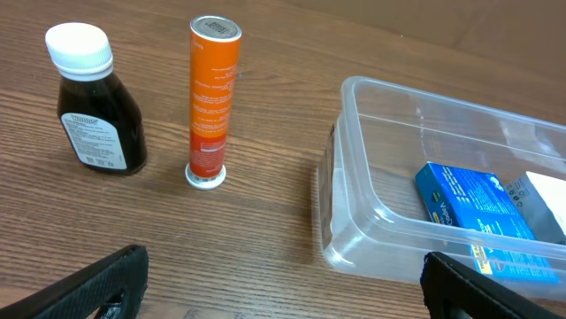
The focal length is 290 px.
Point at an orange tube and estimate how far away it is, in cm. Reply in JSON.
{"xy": [215, 32], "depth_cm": 15.0}
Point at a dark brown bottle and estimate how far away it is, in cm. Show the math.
Position in the image: (99, 114)
Edges: (59, 25), (126, 173)
Size in the image = sqrt((126 - 59)^2 + (173 - 25)^2) = 162 px
Real size: about 11.0 cm
Depth = focal length * real size / size in the image = 290 * 11.0 / 162 = 19.7 cm
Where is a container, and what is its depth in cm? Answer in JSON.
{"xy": [403, 127], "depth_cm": 25.7}
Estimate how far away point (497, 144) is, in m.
0.274
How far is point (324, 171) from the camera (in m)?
0.264
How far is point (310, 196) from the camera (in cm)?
26.6
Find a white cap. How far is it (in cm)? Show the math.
Position in the image: (75, 40)
Edges: (72, 22), (87, 80)
Size in the image = sqrt((87 - 72)^2 + (80 - 22)^2) = 60 px
Real size: about 3.5 cm
Depth = focal length * real size / size in the image = 290 * 3.5 / 60 = 16.9 cm
